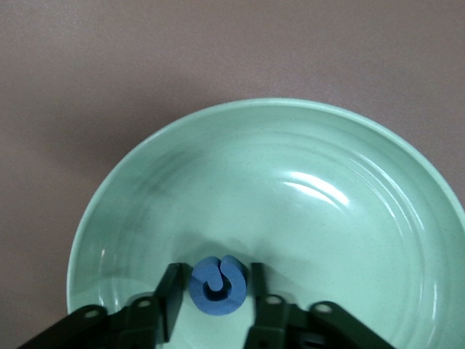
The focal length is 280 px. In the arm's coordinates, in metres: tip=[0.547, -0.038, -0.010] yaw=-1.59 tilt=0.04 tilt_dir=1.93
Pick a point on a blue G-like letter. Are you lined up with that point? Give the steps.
Blue G-like letter: pixel (216, 287)
Going straight down, the gripper lands at: (215, 278)
Error right in the picture: about 0.002 m
Error up in the picture: about 0.004 m
Picture right, in the arm's axes = (cos(yaw), sin(yaw)) = (cos(-1.59), sin(-1.59)) = (-0.019, -1.000)
Picture up, in the arm's axes = (-sin(yaw), cos(yaw)) = (1.000, -0.019)
Move = error right * picture right + error up * picture up = 0.002 * (-0.019, -1.000) + 0.004 * (1.000, -0.019) = (0.004, -0.002) m
Goal = tip + move = (0.547, -0.038) + (0.004, -0.002) = (0.551, -0.040) m
Length of the move = sqrt(0.004^2 + (-0.002)^2) = 0.004 m
Lined up (within 0.02 m)? 0.004 < 0.02, so yes
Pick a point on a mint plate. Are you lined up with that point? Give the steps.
Mint plate: pixel (305, 189)
Going straight down, the gripper lands at: (215, 278)
Error right in the picture: about 0.049 m
Error up in the picture: about 0.054 m
Picture right, in the arm's axes = (cos(yaw), sin(yaw)) = (cos(-1.59), sin(-1.59)) = (-0.019, -1.000)
Picture up, in the arm's axes = (-sin(yaw), cos(yaw)) = (1.000, -0.019)
Move = error right * picture right + error up * picture up = 0.049 * (-0.019, -1.000) + 0.054 * (1.000, -0.019) = (0.053, -0.050) m
Goal = tip + move = (0.547, -0.038) + (0.053, -0.050) = (0.600, -0.088) m
Length of the move = sqrt(0.053^2 + (-0.050)^2) = 0.073 m
Lined up (within 0.02 m)? 0.073 >= 0.02, so no
